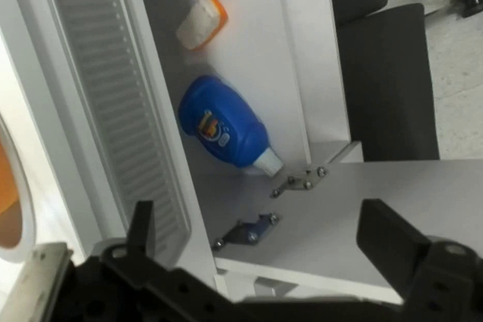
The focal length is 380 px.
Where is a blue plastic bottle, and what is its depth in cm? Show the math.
Pixel: (219, 119)
Edge pixels: (186, 92), (279, 169)
Size in the image = sqrt((279 - 186)**2 + (169 - 92)**2) = 121 px
Real size ~ 12.6 cm
Depth = focal length * real size / size in the image = 380 * 12.6 / 121 = 39.6 cm
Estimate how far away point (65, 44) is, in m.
0.166
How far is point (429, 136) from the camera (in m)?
0.437
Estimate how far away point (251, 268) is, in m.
0.250
